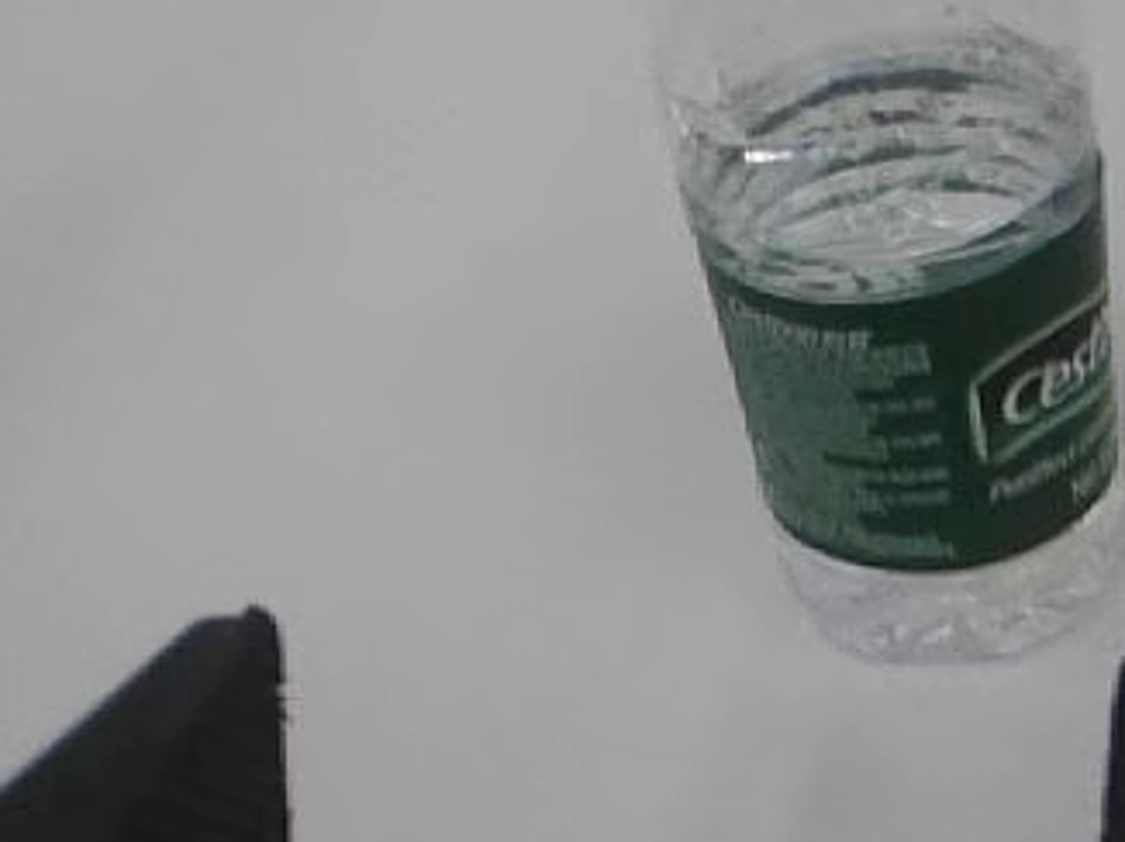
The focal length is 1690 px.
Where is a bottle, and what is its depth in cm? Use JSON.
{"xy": [919, 239], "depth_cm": 22.2}
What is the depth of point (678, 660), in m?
0.287
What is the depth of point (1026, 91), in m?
0.222
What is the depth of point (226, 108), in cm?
48.3
